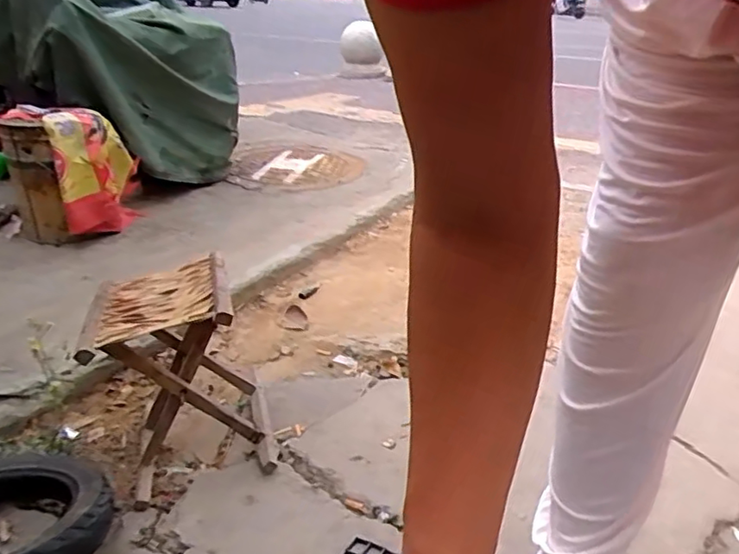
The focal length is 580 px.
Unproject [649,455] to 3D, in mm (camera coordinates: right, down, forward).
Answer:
(285, 181, 587)

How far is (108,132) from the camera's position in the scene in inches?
70.94

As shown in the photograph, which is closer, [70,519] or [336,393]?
[70,519]

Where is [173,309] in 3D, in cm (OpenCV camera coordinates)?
(-31.7, 5.2, 95.0)

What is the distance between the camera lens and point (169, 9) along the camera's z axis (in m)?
2.45

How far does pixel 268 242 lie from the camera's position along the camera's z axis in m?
1.86

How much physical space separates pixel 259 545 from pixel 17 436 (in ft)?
1.73

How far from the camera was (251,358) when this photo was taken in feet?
4.43

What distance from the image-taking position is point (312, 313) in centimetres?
153.3

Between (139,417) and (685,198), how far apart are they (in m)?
1.04

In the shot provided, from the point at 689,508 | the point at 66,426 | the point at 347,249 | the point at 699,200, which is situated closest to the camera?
the point at 699,200

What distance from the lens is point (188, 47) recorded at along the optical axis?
2.11 meters

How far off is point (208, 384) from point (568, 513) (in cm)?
83.7

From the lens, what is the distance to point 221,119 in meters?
2.18

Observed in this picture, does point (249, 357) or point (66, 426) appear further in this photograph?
point (249, 357)

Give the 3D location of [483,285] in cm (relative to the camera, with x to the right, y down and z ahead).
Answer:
(6.4, 0.5, 33.0)

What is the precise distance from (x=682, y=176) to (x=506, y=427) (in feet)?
0.86

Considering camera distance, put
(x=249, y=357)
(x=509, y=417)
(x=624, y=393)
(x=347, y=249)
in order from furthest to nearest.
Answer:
(x=347, y=249)
(x=249, y=357)
(x=624, y=393)
(x=509, y=417)

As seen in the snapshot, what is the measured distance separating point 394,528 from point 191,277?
0.55 meters

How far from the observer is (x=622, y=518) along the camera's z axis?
1.962ft

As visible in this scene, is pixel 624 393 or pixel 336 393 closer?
pixel 624 393

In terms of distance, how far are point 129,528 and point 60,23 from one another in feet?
5.44

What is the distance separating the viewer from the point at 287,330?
1470 mm
